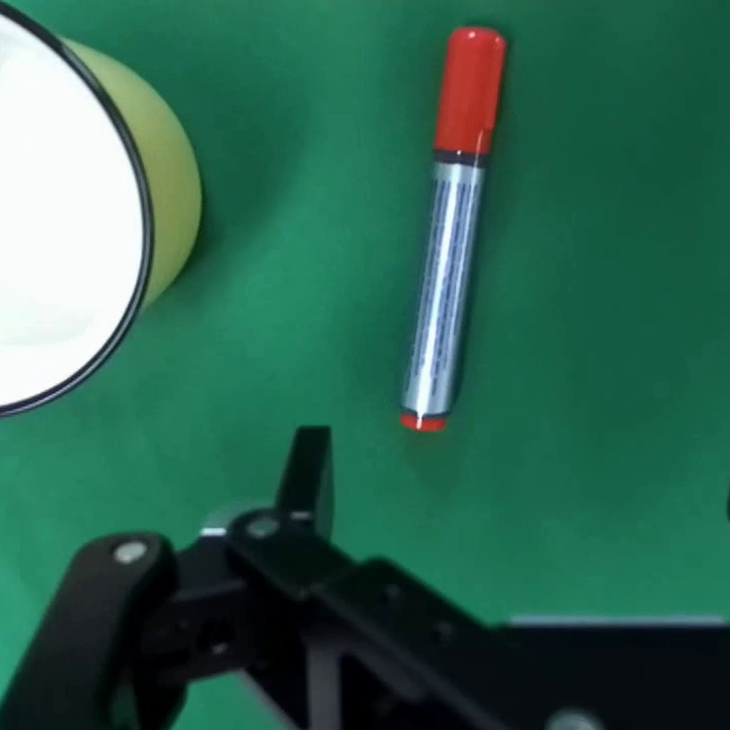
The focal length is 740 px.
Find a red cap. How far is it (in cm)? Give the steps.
Location: (477, 44)
Endpoints: (442, 86), (498, 94)
Size in the image = √((498 - 442)² + (94 - 86)²) = 57 px
True size ≈ 1.7 cm
Depth = focal length × true size / size in the image = 740 × 1.7 / 57 = 22.1 cm
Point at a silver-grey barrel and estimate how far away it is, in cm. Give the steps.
Location: (458, 178)
Endpoints: (424, 429), (461, 163)
Size in the image = √((461 - 424)² + (429 - 163)²) = 269 px
True size ≈ 9.0 cm
Depth = focal length × true size / size in the image = 740 × 9.0 / 269 = 24.8 cm
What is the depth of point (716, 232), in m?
0.257
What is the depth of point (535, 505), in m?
0.286
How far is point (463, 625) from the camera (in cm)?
8.7
